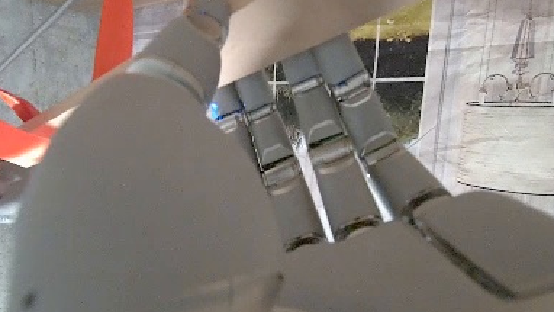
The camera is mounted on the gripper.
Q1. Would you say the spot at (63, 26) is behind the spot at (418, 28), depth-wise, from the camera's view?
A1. yep

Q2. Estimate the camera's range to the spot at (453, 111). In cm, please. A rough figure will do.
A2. 51

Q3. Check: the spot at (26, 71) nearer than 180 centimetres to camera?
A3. yep

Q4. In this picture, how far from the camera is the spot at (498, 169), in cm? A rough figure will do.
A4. 48

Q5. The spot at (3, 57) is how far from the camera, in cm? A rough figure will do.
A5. 72

